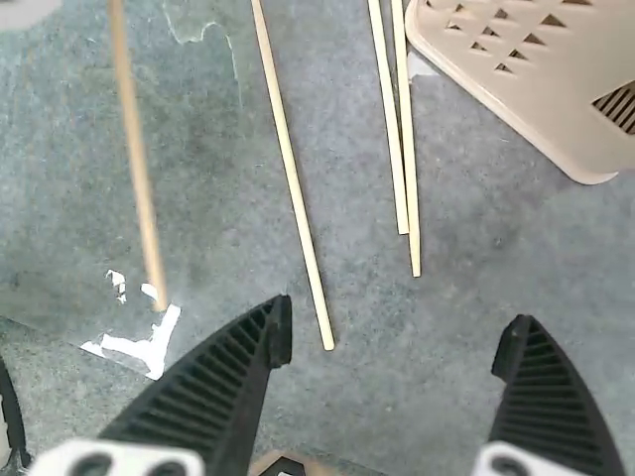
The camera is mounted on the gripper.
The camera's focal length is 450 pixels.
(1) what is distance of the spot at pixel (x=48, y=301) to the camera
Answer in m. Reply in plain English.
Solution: The camera is 0.251 m from the spot at pixel (x=48, y=301).
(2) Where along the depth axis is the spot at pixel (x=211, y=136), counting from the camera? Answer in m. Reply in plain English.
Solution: Maybe 0.251 m.
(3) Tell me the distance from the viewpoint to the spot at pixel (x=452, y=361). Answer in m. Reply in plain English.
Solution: 0.245 m.
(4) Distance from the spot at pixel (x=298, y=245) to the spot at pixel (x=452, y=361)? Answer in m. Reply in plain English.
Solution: ~0.106 m
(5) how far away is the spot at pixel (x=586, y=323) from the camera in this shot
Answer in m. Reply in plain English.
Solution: It's 0.244 m away.
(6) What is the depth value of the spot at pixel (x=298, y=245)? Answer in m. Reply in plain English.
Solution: 0.249 m from the camera.
